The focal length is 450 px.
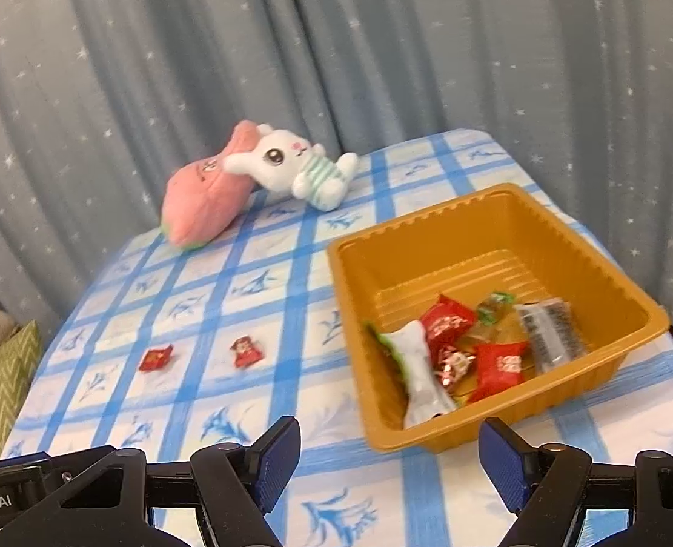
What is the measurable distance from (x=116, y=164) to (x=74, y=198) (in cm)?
16.4

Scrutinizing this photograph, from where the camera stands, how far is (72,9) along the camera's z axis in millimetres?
721

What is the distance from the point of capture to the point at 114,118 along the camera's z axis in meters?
0.861

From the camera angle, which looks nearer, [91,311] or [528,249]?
[528,249]

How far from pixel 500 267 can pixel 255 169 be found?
0.379 meters

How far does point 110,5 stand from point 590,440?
103.2 centimetres

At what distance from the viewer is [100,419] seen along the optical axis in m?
0.471

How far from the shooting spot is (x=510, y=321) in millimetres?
378

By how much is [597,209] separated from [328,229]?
0.762 metres

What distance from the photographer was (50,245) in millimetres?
1004

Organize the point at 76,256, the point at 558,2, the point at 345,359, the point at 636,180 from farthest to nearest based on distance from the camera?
the point at 76,256 → the point at 636,180 → the point at 558,2 → the point at 345,359

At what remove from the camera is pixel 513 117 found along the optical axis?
861 millimetres

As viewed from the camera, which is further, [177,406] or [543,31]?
[543,31]

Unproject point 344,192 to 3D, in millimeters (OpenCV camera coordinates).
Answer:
(10, -118, 659)

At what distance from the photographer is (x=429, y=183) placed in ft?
2.178

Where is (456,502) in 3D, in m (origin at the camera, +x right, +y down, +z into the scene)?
(0.076, 0.149, 0.263)

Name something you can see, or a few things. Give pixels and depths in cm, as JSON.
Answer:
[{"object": "orange tray", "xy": [621, 298], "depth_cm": 28.0}]

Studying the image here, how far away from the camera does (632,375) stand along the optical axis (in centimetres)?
28.4
